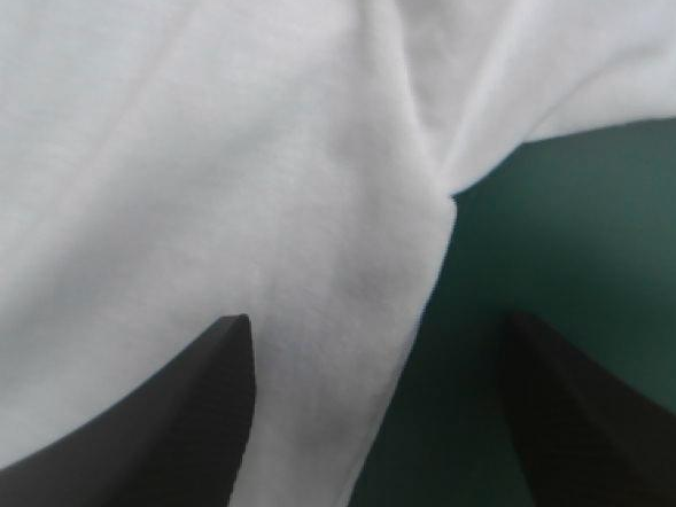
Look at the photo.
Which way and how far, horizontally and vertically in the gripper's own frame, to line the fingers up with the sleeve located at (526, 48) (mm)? 30 mm right, then 62 mm up.
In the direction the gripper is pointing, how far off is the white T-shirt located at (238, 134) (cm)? 1.8 cm.
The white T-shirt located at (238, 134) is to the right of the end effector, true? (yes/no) No.
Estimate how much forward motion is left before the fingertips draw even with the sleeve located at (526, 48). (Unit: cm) 1.3 cm.
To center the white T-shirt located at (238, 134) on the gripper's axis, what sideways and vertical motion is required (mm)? 29 mm left, then 44 mm up.
